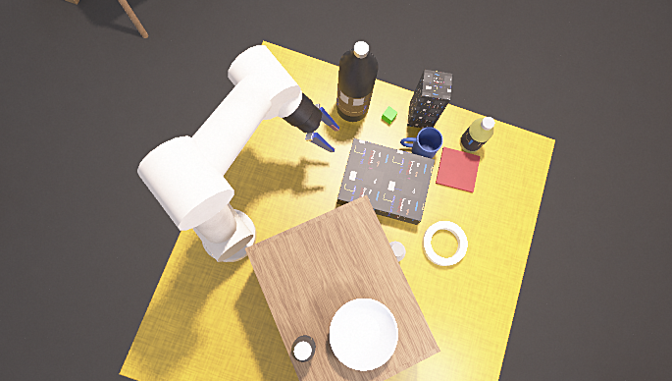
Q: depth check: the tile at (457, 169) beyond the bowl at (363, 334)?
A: yes
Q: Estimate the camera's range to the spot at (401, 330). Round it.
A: About 95 cm from the camera.
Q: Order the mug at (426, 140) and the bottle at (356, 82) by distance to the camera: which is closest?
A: It's the bottle.
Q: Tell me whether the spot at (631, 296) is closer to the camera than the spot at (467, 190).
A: no
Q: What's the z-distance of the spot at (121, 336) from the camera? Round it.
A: Around 205 cm.
